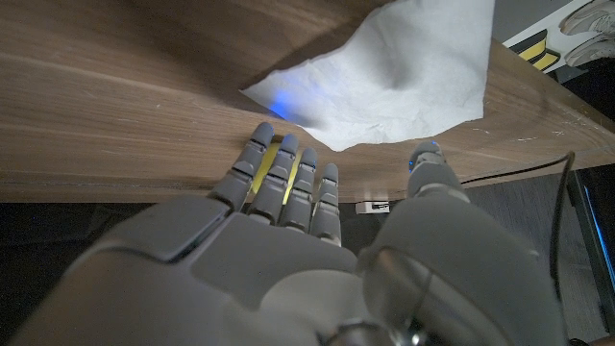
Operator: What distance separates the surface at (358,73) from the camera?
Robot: roughly 14.1 cm
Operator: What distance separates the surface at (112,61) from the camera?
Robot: roughly 12.3 cm
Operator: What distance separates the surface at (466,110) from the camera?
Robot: roughly 18.7 cm
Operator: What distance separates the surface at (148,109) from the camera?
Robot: roughly 17.2 cm
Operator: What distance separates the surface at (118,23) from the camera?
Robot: roughly 10.2 cm
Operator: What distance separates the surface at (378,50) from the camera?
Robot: roughly 12.6 cm
